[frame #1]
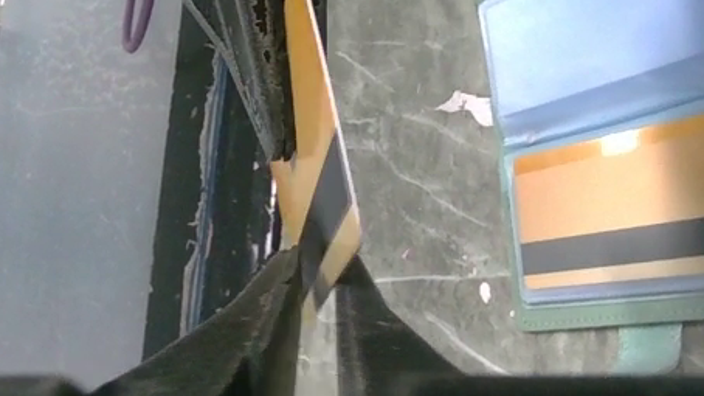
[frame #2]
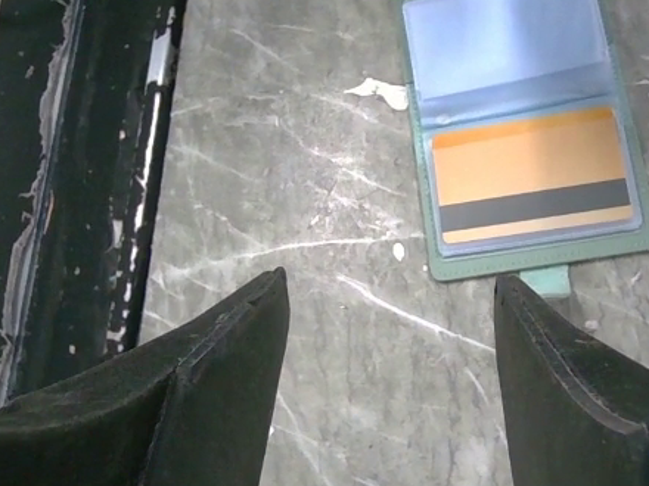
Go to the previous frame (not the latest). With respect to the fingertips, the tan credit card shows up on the right side of the frame.
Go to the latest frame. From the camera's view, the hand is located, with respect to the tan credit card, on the left.
